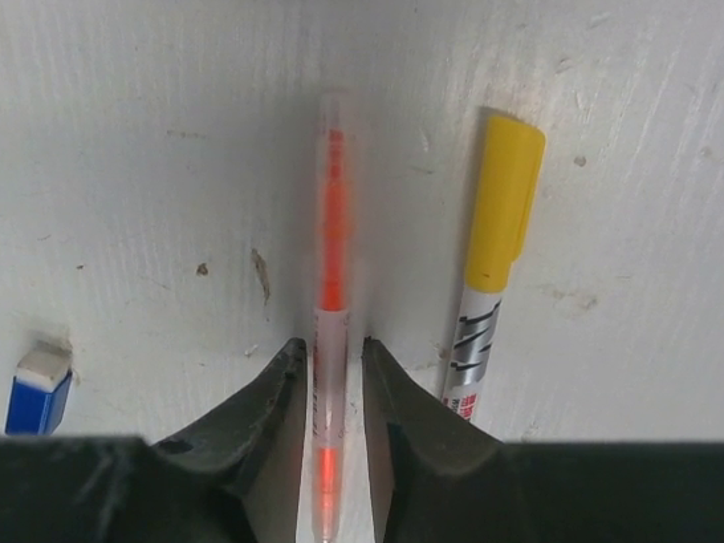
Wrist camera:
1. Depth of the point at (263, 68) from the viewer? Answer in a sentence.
Looking through the camera, the point at (263, 68) is about 119 mm away.
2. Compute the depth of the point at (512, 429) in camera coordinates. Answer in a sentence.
Along the camera's viewing axis, the point at (512, 429) is 162 mm out.
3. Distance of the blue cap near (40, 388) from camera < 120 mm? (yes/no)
no
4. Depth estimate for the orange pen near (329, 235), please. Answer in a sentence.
The camera is separated from the orange pen near (329, 235) by 134 mm.
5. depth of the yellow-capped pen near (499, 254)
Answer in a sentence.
The camera is separated from the yellow-capped pen near (499, 254) by 128 mm.
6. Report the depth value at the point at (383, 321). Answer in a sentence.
The point at (383, 321) appears at a camera distance of 146 mm.
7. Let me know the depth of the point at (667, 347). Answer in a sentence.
The point at (667, 347) is at a depth of 148 mm.
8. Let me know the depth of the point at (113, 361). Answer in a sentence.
Looking through the camera, the point at (113, 361) is about 154 mm away.
